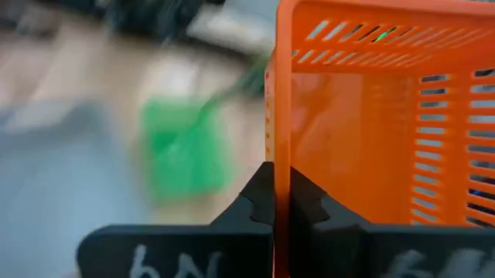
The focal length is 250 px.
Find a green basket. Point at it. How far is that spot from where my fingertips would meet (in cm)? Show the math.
Where the fingertips would meet: pixel (273, 182), depth ~ 10.9 cm
Green basket: pixel (189, 163), depth ~ 44.0 cm
Ahead = object depth - fingertip depth = 44.0 - 10.9 = 33.1 cm
Right of the fingertips ~ -11.4 cm
Down from the fingertips ~ 2.2 cm
Total distance = sqrt(ahead**2 + right**2 + down**2) = sqrt(33.1**2 + (-11.4)**2 + 2.2**2) = 35.1 cm
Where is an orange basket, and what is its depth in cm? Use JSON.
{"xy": [380, 76], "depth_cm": 19.6}
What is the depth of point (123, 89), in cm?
46.5
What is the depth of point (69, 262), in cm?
29.9
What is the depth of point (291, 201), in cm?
7.6
